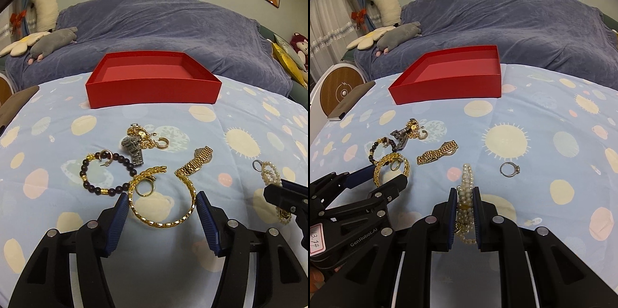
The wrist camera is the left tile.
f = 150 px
**Need the closer of the empty red box @ (151, 92) and the silver watch @ (133, 148) to the camera.**
The silver watch

**distance from the empty red box @ (151, 92) to the gold watch @ (196, 161), in centimetres?**
13.9 centimeters

**Which is further off, the blue-covered sofa @ (163, 35) or the gold watch @ (196, 161)?**
The blue-covered sofa

**Of the two, the point at (126, 78) and the point at (256, 190), which one is farther back?**
The point at (126, 78)

